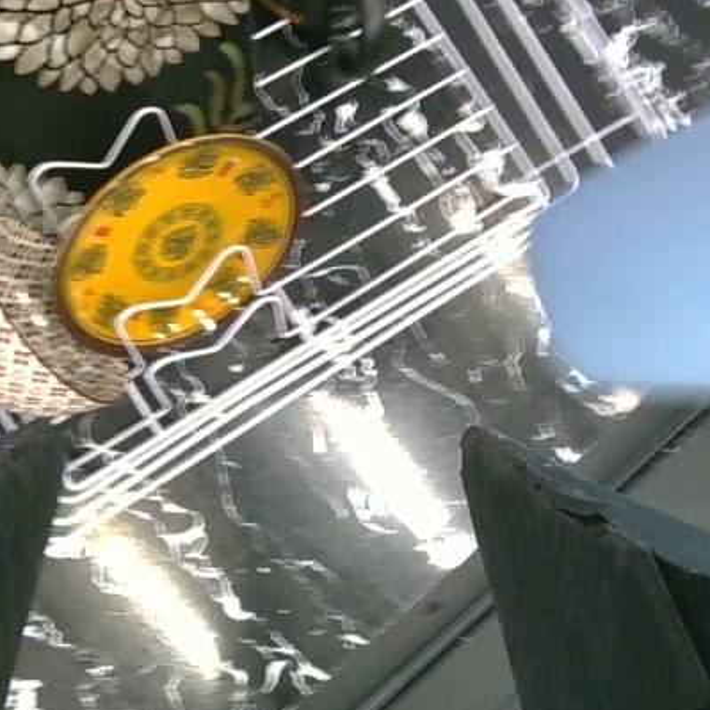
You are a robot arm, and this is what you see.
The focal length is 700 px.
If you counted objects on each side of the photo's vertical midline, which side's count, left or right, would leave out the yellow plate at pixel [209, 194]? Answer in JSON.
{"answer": "right"}
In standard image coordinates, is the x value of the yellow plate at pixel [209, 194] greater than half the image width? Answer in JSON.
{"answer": "no"}
